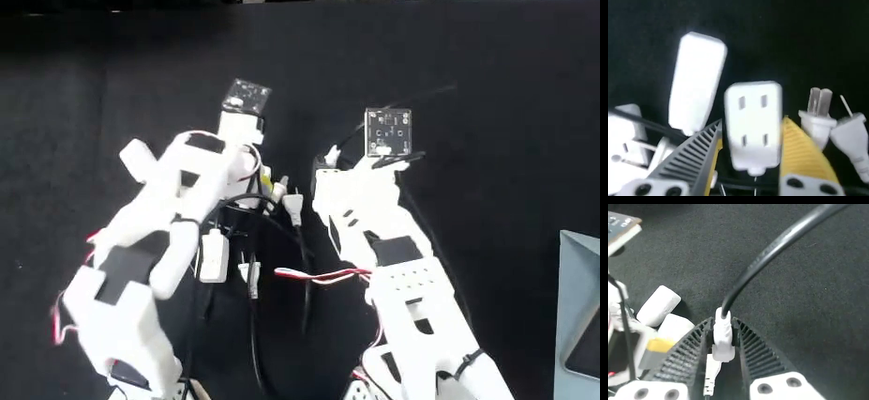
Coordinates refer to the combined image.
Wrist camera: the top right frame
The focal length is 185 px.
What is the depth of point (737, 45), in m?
0.111
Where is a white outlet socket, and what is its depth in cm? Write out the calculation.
Location: (752, 123)
Edge pixels: (752, 81), (755, 176)
Size in the image = √((755 − 752)² + (176 − 81)²) = 95 px
Real size ≈ 5.6 cm
Depth = focal length × real size / size in the image = 185 × 5.6 / 95 = 10.9 cm
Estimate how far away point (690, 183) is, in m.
0.077
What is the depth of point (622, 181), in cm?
10.9
